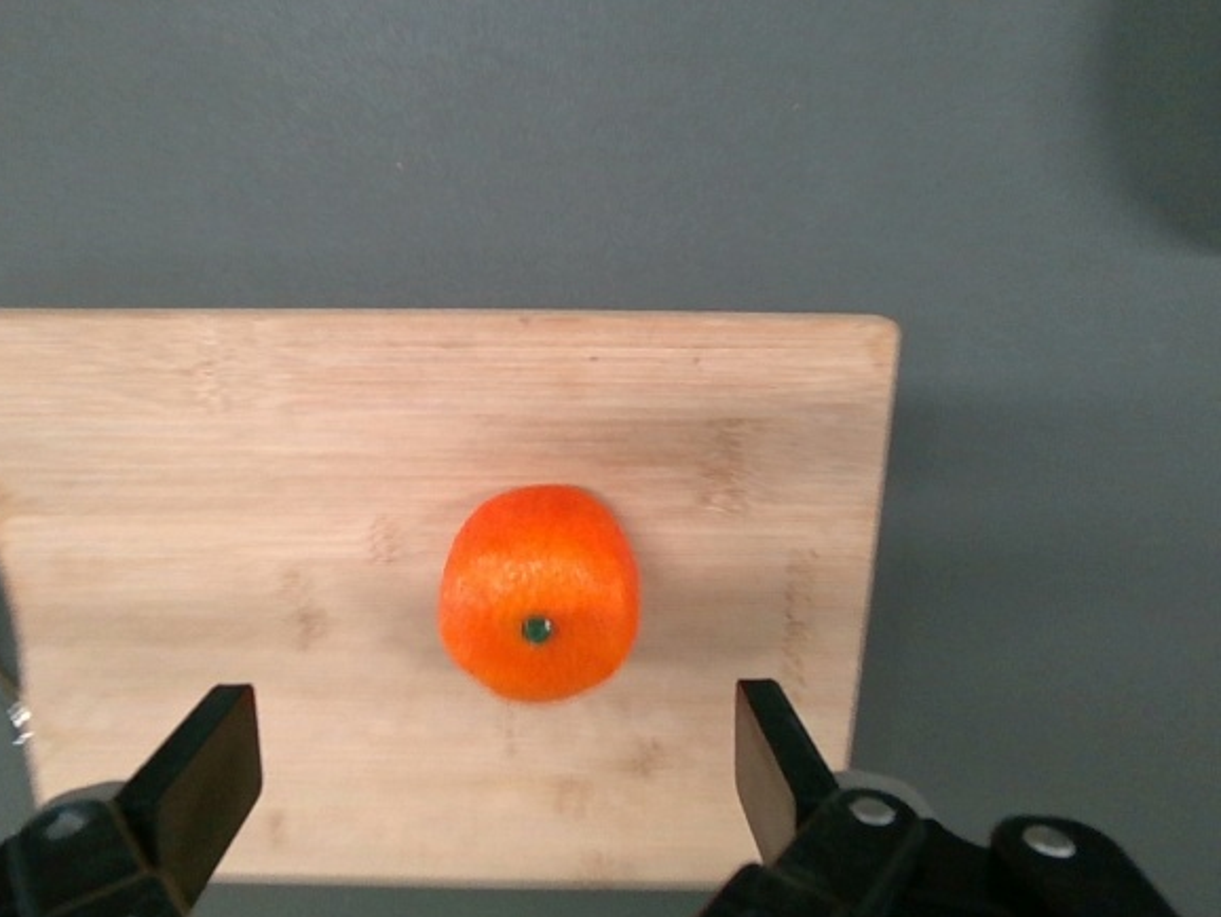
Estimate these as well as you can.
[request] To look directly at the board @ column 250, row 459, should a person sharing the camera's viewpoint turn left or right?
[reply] left
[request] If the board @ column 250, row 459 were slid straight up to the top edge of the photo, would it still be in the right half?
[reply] no
